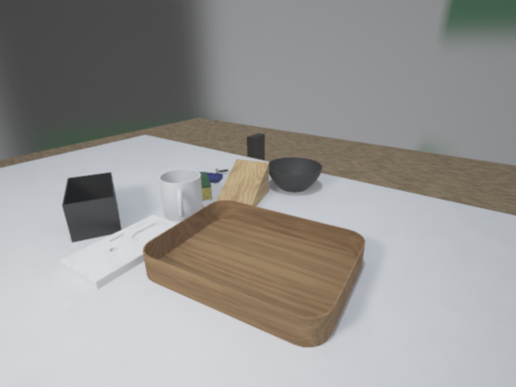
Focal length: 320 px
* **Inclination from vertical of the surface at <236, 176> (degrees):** 62
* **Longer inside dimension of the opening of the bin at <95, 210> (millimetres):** 146
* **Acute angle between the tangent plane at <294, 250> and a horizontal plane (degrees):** 0
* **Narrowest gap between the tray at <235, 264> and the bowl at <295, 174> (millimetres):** 159
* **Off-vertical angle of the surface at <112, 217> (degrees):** 0
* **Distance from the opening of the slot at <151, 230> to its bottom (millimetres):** 4
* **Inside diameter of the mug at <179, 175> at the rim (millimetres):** 80
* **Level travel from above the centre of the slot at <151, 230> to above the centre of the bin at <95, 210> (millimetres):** 152
